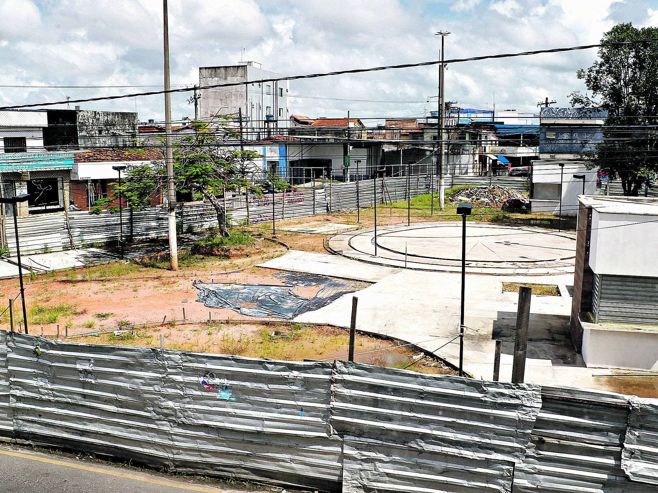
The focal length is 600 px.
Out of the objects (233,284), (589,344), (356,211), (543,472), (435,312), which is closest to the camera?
(543,472)

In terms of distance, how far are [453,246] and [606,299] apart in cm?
1700

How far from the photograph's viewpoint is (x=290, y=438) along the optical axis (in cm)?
859

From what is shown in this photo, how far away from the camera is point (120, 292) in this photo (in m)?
22.9

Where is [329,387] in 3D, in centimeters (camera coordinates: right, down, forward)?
(1, 199, 840)

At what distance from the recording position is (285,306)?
67.7 feet

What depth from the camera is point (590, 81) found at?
36.5 metres

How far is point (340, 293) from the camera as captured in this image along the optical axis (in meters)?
22.5

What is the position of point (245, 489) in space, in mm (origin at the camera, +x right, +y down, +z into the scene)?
(-1234, 3579, 8817)

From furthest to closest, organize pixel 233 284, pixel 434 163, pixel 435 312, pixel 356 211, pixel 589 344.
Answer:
1. pixel 434 163
2. pixel 356 211
3. pixel 233 284
4. pixel 435 312
5. pixel 589 344

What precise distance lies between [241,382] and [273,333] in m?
9.01

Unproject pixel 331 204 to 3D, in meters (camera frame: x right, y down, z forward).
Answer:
(0.21, -3.28, 46.13)

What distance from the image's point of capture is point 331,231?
36.9 m

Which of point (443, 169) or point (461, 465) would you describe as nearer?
point (461, 465)

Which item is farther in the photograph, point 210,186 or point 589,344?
point 210,186

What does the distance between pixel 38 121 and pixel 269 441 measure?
41.5 meters

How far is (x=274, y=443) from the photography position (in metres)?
8.70

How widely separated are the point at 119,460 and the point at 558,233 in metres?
31.0

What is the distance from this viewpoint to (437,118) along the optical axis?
129 ft

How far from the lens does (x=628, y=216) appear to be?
13.6 meters

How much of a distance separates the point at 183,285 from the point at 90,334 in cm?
644

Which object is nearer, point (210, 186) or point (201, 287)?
point (201, 287)

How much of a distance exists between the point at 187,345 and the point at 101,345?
24.1ft
